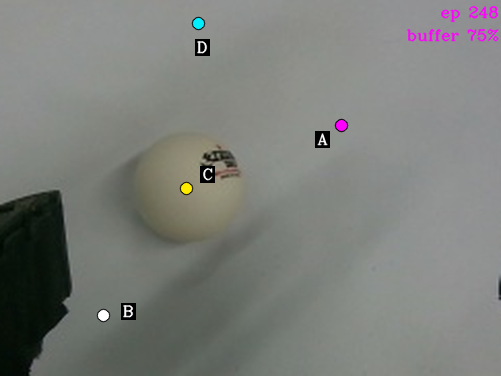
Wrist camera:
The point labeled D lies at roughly 0.21 metres from the camera.
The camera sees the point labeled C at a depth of 0.15 metres.
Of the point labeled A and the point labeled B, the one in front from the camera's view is the point labeled B.
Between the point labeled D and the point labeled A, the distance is 0.08 metres.
